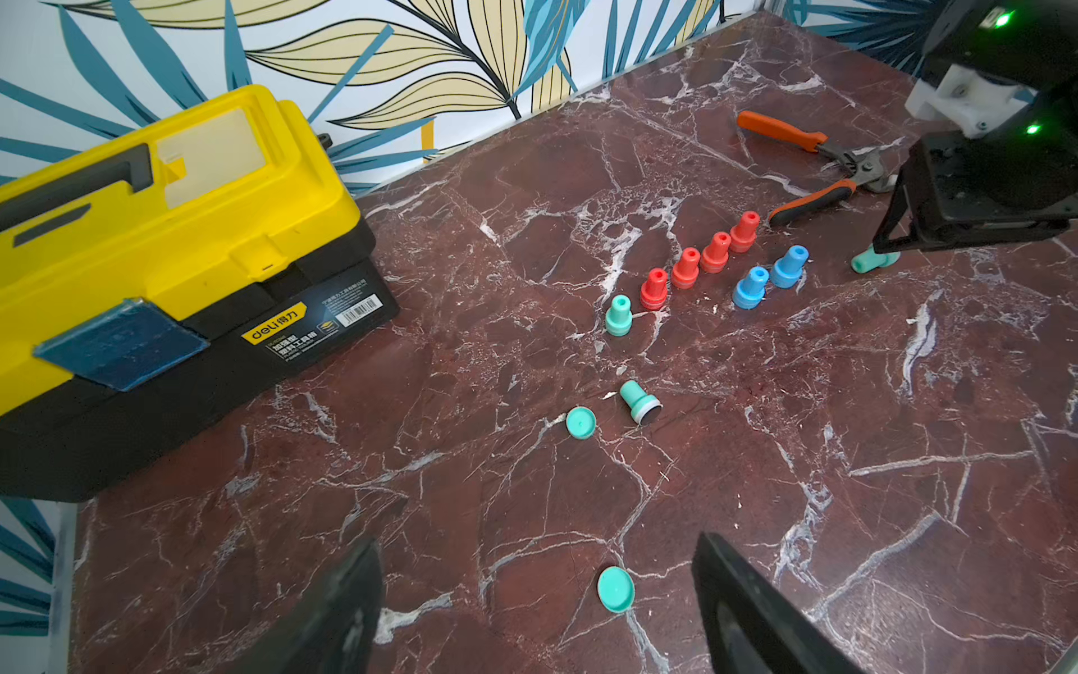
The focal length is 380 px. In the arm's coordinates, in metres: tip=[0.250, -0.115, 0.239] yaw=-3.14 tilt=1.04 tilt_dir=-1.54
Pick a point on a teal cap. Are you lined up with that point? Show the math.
Teal cap: pixel (615, 583)
Going straight down, the gripper lands at: (556, 579)
Offset right in the image ≈ 0.044 m
Offset up in the image ≈ -0.003 m
Image right, in the arm's axes = (cos(yaw), sin(yaw)) = (cos(-3.14), sin(-3.14)) = (-1.000, -0.002)
Image up, in the arm's axes = (-sin(yaw), cos(yaw)) = (0.002, -1.000)
Move = offset right × image right + offset up × image up = 0.044 × (-1.000, -0.002) + (-0.003) × (0.002, -1.000) = (-0.044, 0.003) m
New position = tip + move = (0.250, -0.115) + (-0.044, 0.003) = (0.206, -0.112) m
Distance to move = √((-0.044)² + 0.003²) = 0.044 m
Lined up (within 0.02 m)? 0.044 ≥ 0.02, so no
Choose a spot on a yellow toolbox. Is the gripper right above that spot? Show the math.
Yellow toolbox: pixel (188, 274)
Going straight down, the gripper lands at: (556, 579)
Offset right in the image ≈ -0.244 m
Offset up in the image ≈ 0.163 m
Image right, in the arm's axes = (cos(yaw), sin(yaw)) = (cos(-3.14), sin(-3.14)) = (-1.000, -0.002)
Image up, in the arm's axes = (-sin(yaw), cos(yaw)) = (0.002, -1.000)
Move = offset right × image right + offset up × image up = -0.244 × (-1.000, -0.002) + 0.163 × (0.002, -1.000) = (0.244, -0.163) m
New position = tip + move = (0.250, -0.115) + (0.244, -0.163) = (0.494, -0.278) m
Distance to move = √(0.244² + (-0.163)²) = 0.293 m
Lined up (within 0.02 m)? 0.293 ≥ 0.02, so no
